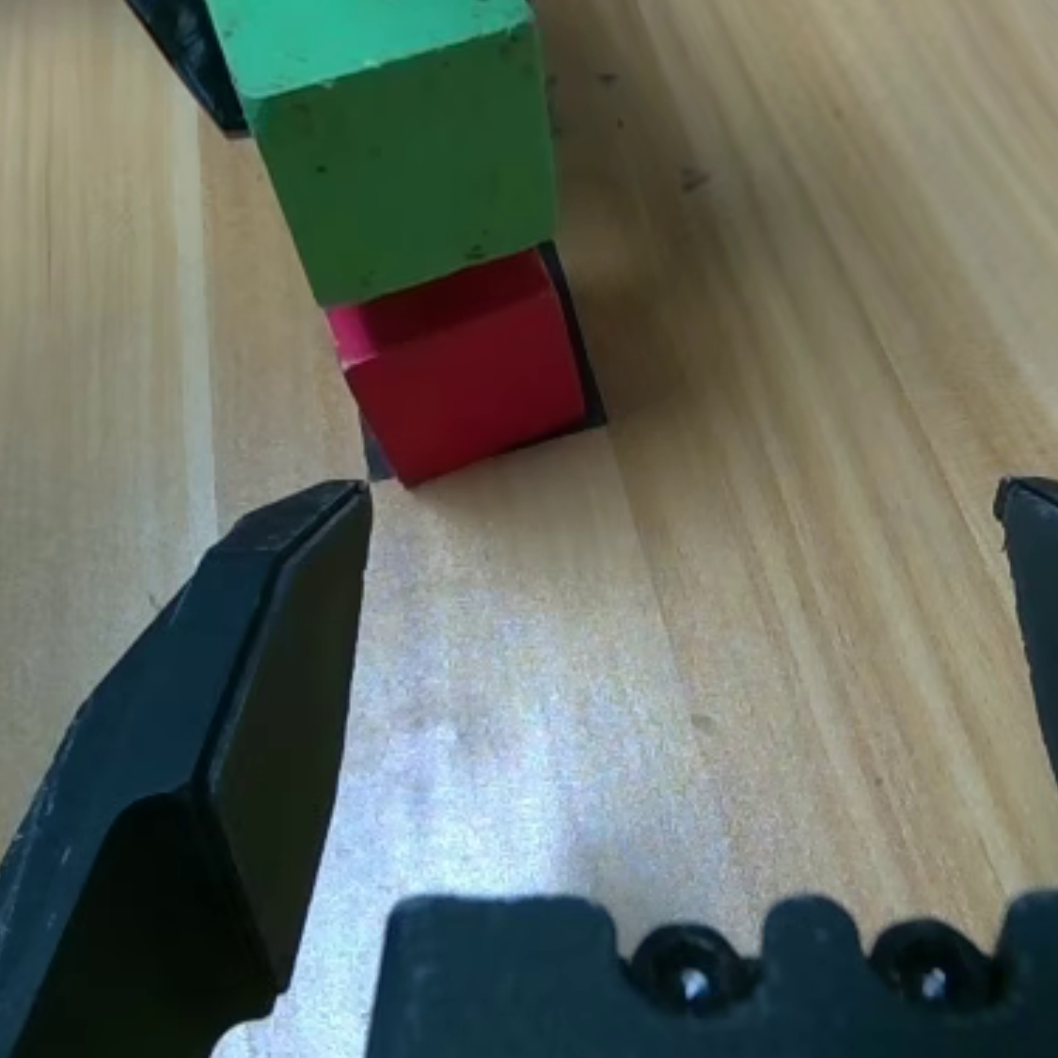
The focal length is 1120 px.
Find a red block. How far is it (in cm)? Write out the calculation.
Pixel: (461, 371)
Edges: (358, 400), (569, 338)
Apparent size = √((569 - 358)² + (400 - 338)²) = 220 px
Real size ≈ 4.0 cm
Distance from the camera = focal length × real size / apparent size = 1120 × 4.0 / 220 = 20.4 cm
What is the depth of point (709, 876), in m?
0.173
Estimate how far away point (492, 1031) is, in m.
0.057
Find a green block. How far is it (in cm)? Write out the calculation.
Pixel: (379, 40)
Edges: (254, 132), (536, 41)
Apparent size = √((536 - 254)² + (132 - 41)²) = 296 px
Real size ≈ 4.0 cm
Distance from the camera = focal length × real size / apparent size = 1120 × 4.0 / 296 = 15.1 cm
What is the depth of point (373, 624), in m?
0.206
